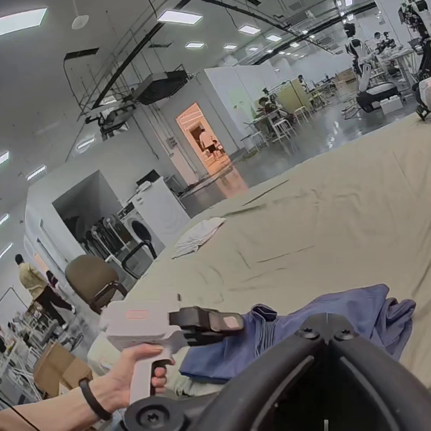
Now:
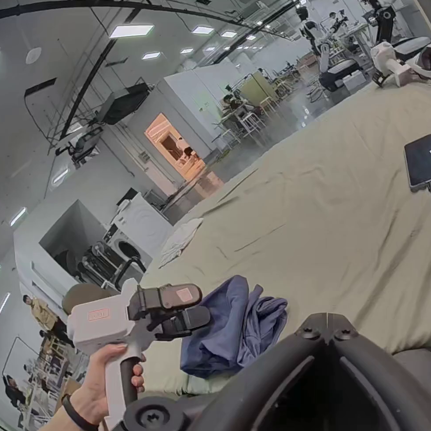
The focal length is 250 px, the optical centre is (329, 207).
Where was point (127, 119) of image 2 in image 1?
[161, 103]
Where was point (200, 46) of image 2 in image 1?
[244, 44]
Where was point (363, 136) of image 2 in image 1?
[403, 169]
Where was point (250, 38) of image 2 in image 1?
[293, 45]
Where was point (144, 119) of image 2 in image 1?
[178, 106]
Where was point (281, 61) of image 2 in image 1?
[320, 73]
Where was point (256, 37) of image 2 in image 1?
[300, 45]
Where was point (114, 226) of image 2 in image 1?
[131, 205]
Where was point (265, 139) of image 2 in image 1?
[294, 148]
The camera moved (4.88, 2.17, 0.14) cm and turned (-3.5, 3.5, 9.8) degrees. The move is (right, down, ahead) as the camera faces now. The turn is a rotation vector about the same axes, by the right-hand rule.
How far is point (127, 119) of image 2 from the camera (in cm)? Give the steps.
Match in image 1: (161, 103)
Lens distortion: too large to triangulate
Estimated depth ≈ 579.5 cm
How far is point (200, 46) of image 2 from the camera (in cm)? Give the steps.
Match in image 1: (244, 44)
Lens distortion: too large to triangulate
Estimated depth ≈ 599.5 cm
